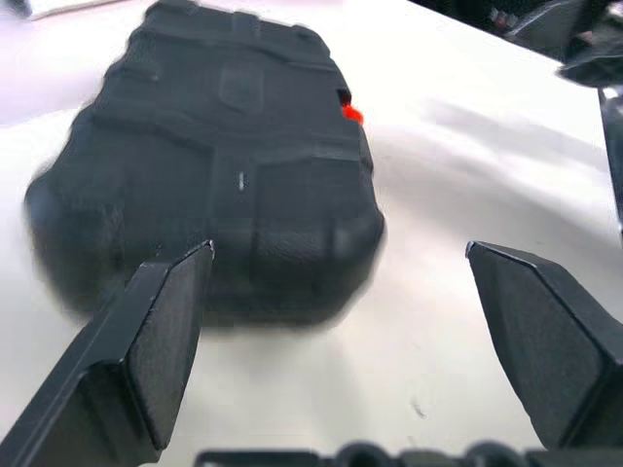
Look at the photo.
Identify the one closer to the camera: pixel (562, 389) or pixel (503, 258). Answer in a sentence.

It's pixel (562, 389).

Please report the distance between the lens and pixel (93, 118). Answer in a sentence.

Its depth is about 14.7 centimetres.

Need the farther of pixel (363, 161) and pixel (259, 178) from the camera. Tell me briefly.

Farther: pixel (363, 161)

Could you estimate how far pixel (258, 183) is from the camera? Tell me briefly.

Looks like 14.3 centimetres.

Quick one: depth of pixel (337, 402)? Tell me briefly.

Around 14.0 centimetres.

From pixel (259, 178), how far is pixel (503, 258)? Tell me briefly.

~9.0 centimetres

